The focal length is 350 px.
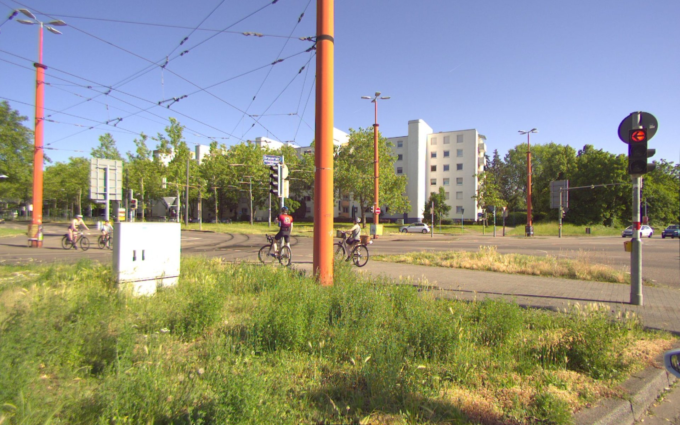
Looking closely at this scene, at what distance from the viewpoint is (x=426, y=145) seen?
73.7 meters

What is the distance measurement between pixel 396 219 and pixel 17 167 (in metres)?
63.0

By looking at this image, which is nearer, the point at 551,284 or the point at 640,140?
the point at 640,140

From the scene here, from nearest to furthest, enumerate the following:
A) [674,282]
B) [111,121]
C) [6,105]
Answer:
[674,282] → [111,121] → [6,105]

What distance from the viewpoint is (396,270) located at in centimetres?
1050

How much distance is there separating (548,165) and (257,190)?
6431 centimetres

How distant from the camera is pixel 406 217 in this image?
7144 cm

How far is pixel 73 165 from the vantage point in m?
60.3

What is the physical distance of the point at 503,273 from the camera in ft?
32.3

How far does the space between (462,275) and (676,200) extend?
83030 millimetres

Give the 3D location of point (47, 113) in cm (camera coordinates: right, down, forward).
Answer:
(-1623, -535, 1918)

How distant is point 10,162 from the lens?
2156 inches

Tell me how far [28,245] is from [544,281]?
25119 millimetres

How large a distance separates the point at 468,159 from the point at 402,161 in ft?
45.2

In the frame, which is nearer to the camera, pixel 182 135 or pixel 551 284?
pixel 551 284

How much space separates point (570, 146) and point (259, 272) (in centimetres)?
8658

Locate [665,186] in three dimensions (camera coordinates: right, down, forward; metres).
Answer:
(65.14, -5.62, 70.42)

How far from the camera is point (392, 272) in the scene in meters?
9.89

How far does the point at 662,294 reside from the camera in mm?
7318

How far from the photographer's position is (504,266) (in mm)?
10828

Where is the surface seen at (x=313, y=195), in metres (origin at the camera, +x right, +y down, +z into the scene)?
(-0.64, -0.41, 7.61)

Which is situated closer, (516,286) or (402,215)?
(516,286)

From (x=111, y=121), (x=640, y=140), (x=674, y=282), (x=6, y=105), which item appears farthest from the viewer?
(x=6, y=105)
